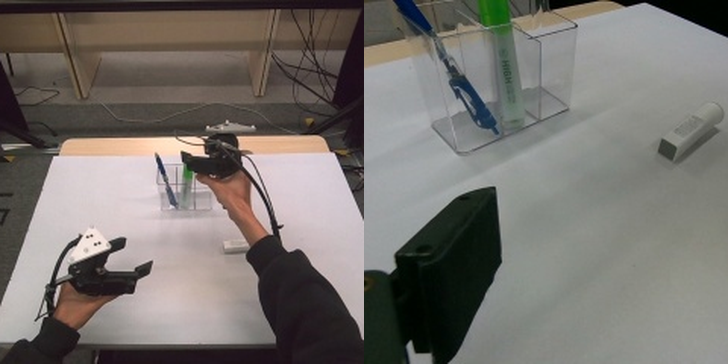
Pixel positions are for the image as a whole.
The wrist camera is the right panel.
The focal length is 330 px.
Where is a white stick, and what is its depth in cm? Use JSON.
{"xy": [692, 131], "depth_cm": 30.9}
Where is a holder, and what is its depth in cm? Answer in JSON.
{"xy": [552, 69], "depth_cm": 29.4}
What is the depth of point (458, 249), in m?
0.07
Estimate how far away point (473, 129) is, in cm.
27.2
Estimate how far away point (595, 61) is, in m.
0.43
